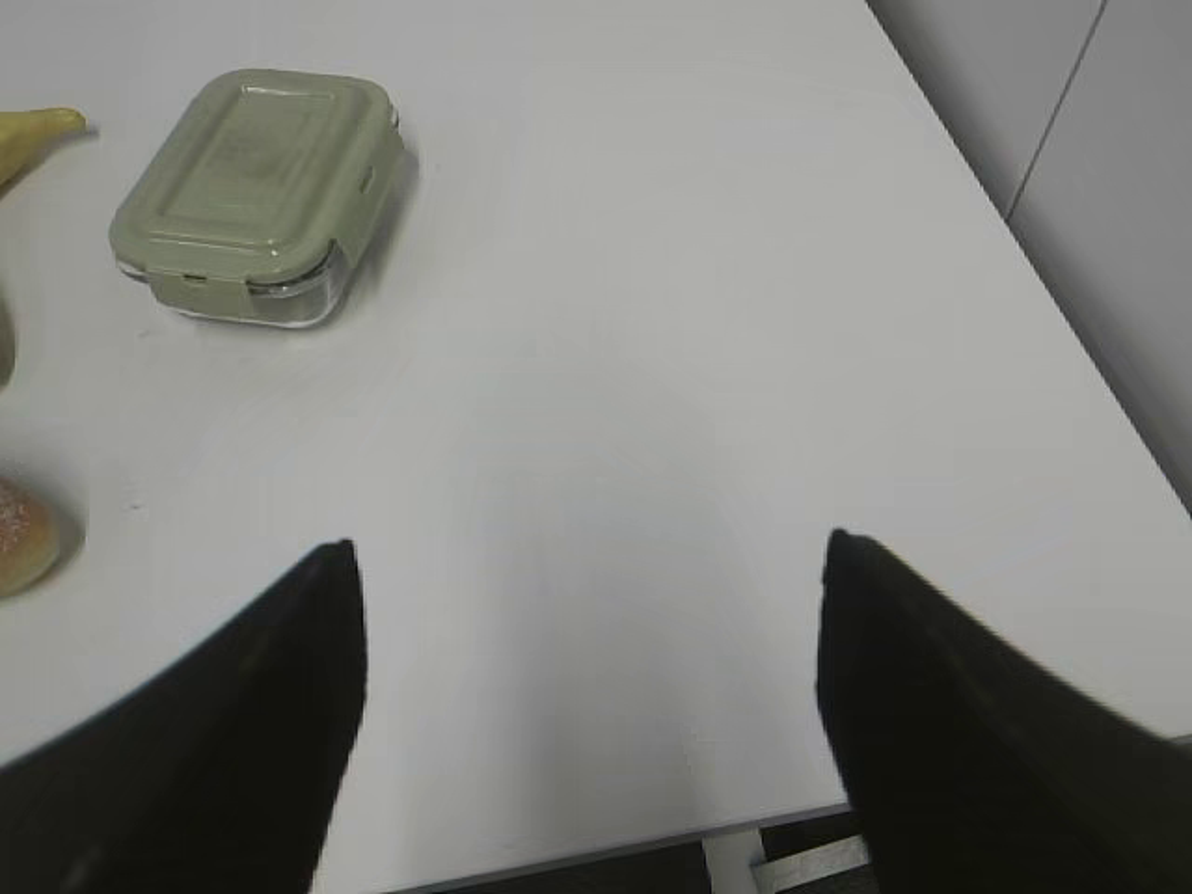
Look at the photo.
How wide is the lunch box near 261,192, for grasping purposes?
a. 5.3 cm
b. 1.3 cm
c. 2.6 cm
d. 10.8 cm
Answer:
d. 10.8 cm
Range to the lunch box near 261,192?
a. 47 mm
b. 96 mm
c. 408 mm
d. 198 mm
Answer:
c. 408 mm
